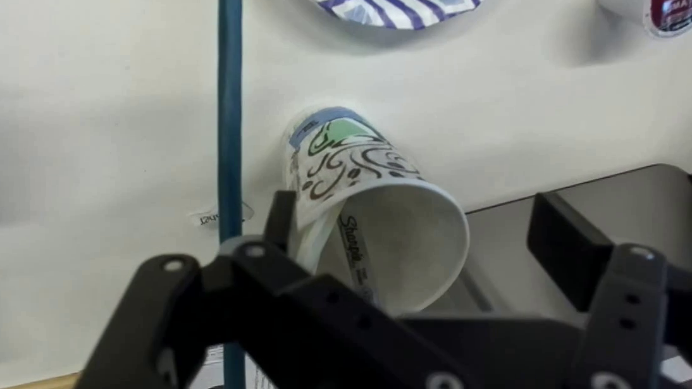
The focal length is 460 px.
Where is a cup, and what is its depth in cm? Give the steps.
Pixel: (383, 236)
Opposite edges: (286, 151), (444, 291)
Size in the image = sqrt((444 - 286)^2 + (291 - 151)^2) = 211 px
Actual size ≈ 11.3 cm
Depth = focal length * actual size / size in the image = 460 * 11.3 / 211 = 24.6 cm
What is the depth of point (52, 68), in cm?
24.6
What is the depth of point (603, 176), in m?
0.375
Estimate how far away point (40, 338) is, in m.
0.336
